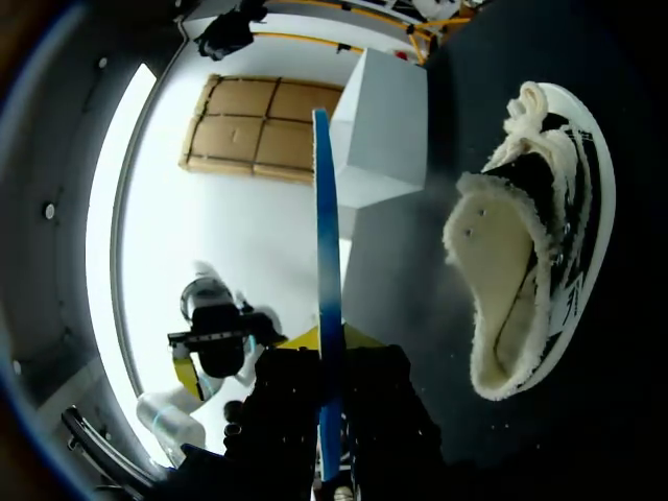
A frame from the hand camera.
depth of the spot at [428, 399]
[A] 0.036 m
[B] 0.067 m
[C] 0.228 m
[D] 0.123 m
[C]
Which one is farther, camera-wise: the spot at [474, 253] or the spot at [289, 112]?
[A] the spot at [474, 253]
[B] the spot at [289, 112]
[B]
How far away from the viewer does the spot at [273, 90] sit?
[A] 0.621 m
[B] 1.282 m
[B]
Work out how far the spot at [430, 216] is from the camera's viewpoint.
[A] 0.509 m
[B] 0.319 m
[B]
How far does the camera sit from the spot at [452, 372]?
[A] 0.119 m
[B] 0.206 m
[B]
